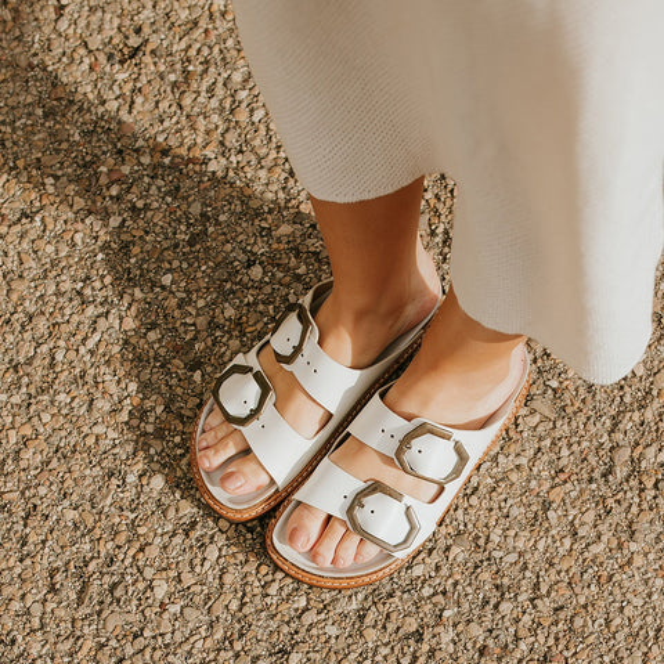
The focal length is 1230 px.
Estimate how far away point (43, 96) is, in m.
1.076
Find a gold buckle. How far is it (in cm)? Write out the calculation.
Position in the image: (371, 537)
Opposite edges: (354, 495), (412, 541)
Apparent size = sqrt((412 - 354)**2 + (541 - 495)**2) = 74 px
True size ~ 5.2 cm
Depth = focal length * true size / apparent size = 1230 * 5.2 / 74 = 86.4 cm
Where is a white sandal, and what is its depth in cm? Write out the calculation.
Position in the image: (382, 500)
Opposite edges: (282, 569), (529, 378)
Apparent size = sqrt((529 - 282)**2 + (569 - 378)**2) = 312 px
True size ~ 22.1 cm
Depth = focal length * true size / apparent size = 1230 * 22.1 / 312 = 87.1 cm
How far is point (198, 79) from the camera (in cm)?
107.2
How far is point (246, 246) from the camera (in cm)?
101.7
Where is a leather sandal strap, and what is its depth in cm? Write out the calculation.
Position in the image: (370, 509)
Opposite edges: (307, 480), (429, 534)
Apparent size = sqrt((429 - 307)**2 + (534 - 480)**2) = 133 px
True size ~ 9.5 cm
Depth = focal length * true size / apparent size = 1230 * 9.5 / 133 = 87.9 cm
